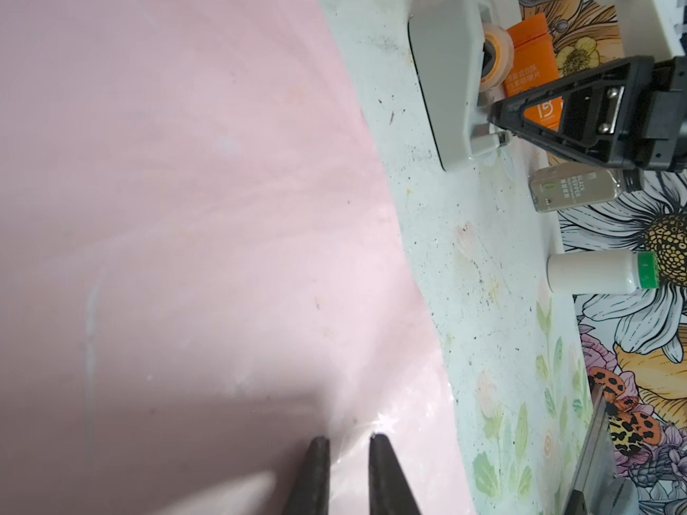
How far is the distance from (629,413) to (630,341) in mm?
125

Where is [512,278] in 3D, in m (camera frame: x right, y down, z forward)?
(0.182, 0.021, 0.379)

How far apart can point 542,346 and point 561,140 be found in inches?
10.20

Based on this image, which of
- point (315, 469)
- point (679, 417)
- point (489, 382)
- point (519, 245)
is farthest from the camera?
point (679, 417)

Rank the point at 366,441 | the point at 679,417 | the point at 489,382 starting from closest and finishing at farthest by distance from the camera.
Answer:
the point at 366,441 → the point at 489,382 → the point at 679,417

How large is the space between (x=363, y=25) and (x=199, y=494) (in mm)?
257

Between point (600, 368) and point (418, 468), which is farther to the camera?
point (600, 368)

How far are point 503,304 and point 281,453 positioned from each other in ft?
1.052

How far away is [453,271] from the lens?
0.966 ft

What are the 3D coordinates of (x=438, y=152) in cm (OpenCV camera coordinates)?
(7.9, -8.2, 29.5)

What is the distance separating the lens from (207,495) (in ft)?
0.266

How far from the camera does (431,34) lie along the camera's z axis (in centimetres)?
26.6

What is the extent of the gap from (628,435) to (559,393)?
11.18 inches

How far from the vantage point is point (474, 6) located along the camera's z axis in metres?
0.251

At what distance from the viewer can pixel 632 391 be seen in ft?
1.899

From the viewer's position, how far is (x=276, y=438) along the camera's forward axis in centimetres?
8.9

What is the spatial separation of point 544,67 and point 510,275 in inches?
8.16

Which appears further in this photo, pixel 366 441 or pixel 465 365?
pixel 465 365

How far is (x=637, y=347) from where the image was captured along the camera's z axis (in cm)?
55.7

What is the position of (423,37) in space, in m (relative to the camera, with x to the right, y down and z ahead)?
(0.062, -0.157, 0.270)

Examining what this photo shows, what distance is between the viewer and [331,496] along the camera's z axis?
0.101 m

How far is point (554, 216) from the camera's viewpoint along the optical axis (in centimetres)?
50.5

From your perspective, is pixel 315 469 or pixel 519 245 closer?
pixel 315 469
